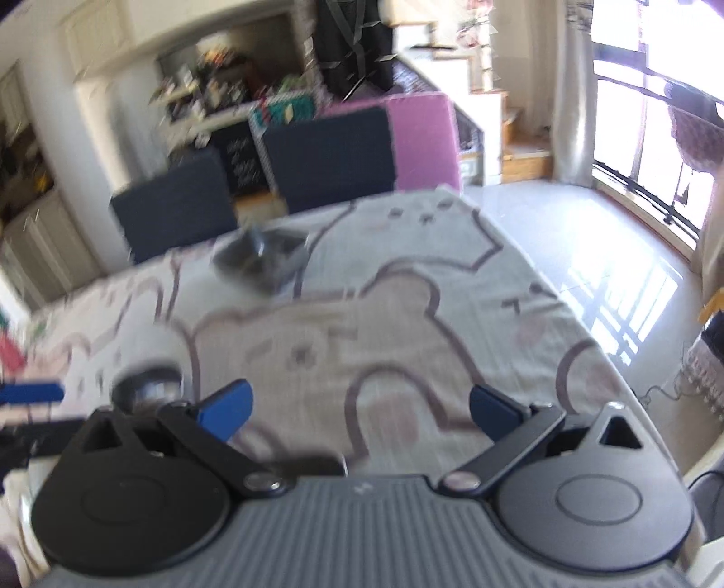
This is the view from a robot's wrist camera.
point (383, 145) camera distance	92.8 centimetres
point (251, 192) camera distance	202.2 centimetres
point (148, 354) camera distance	40.8 centimetres
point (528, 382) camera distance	29.1 centimetres
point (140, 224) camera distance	86.6 centimetres
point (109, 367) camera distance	39.9 centimetres
